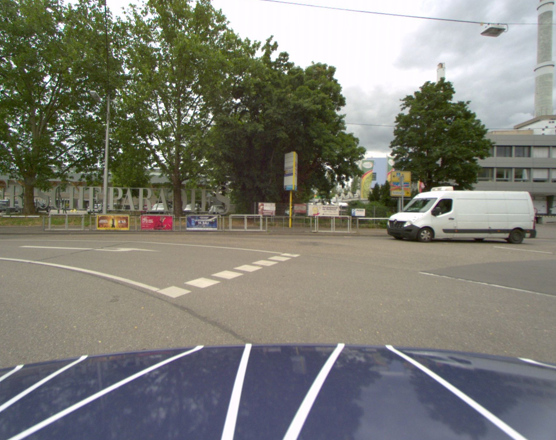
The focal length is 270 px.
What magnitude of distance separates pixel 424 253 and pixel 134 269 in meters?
9.41

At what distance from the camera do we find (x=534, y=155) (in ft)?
141

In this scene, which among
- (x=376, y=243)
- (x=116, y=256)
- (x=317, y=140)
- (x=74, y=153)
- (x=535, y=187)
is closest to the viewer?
(x=116, y=256)

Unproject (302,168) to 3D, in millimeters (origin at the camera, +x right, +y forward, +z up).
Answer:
(1677, 20601, 3895)

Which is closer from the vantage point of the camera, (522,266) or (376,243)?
(522,266)

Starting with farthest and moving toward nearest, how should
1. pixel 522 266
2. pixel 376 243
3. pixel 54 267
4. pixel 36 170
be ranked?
pixel 36 170, pixel 376 243, pixel 522 266, pixel 54 267

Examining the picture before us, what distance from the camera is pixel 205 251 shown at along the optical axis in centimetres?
932

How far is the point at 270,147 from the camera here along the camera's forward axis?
733 inches

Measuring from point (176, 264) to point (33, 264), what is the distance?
3674 millimetres

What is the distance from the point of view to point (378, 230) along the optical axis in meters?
19.9

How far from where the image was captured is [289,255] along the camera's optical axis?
29.5 ft

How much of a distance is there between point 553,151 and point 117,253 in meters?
56.8

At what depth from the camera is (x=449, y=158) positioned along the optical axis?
66.3 ft

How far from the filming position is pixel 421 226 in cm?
1310

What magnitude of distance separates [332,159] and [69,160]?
2052 centimetres

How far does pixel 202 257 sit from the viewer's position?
8.19m

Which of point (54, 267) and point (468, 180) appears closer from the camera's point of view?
point (54, 267)

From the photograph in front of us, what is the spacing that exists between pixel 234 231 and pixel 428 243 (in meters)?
9.87

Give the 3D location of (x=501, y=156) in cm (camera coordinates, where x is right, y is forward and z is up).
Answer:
(3172, 4275, 921)

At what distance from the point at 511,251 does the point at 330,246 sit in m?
7.01

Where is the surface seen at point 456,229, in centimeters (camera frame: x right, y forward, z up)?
(764, 1287, -36)

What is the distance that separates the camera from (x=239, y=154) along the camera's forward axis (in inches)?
776

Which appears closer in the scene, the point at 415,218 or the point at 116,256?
the point at 116,256
